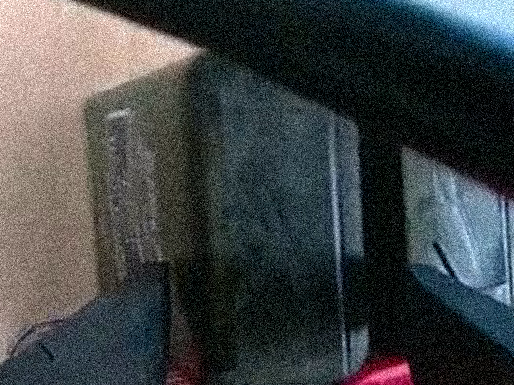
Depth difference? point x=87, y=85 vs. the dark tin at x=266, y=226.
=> That's about 6.5 cm.
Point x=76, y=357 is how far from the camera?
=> Close to 6.9 cm.
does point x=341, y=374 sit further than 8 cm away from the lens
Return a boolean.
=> true
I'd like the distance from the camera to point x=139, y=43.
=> Estimated at 17.1 cm.
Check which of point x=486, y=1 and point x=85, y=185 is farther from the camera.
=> Point x=486, y=1, by depth.
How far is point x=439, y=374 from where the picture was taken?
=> It's about 9.0 cm away.
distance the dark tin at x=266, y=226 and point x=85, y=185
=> About 8.2 cm, straight-line.
